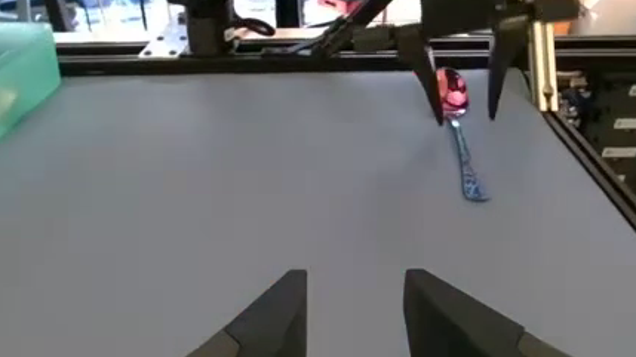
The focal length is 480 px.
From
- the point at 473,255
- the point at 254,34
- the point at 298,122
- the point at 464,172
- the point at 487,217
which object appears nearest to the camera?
the point at 473,255

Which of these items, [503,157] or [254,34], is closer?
[503,157]

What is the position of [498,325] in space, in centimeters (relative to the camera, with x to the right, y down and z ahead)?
(2.9, 2.3, 7.5)

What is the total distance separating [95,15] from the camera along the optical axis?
2292 mm

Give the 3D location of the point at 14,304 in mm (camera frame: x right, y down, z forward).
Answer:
(-186, 77, 284)

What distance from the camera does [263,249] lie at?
32.5 centimetres

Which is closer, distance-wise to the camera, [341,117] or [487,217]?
[487,217]

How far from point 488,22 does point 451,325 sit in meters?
0.37

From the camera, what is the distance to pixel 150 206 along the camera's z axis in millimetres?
363

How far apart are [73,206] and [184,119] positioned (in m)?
0.15

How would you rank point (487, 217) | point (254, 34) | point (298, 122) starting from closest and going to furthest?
point (487, 217) → point (298, 122) → point (254, 34)

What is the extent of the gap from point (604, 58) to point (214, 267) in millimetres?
512

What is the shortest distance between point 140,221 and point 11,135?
0.686 feet

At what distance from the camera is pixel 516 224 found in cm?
34.5

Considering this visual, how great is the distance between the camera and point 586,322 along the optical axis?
0.894 ft

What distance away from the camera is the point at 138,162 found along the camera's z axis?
1.361 ft

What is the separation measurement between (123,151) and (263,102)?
152 millimetres

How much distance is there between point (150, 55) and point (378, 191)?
0.36m

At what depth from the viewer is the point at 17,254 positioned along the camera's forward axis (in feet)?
1.05

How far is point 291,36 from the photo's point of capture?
602 millimetres

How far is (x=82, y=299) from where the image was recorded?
0.942 ft

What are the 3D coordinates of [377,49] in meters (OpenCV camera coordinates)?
(0.051, -0.112, 0.428)

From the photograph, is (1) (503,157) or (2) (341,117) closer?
(1) (503,157)
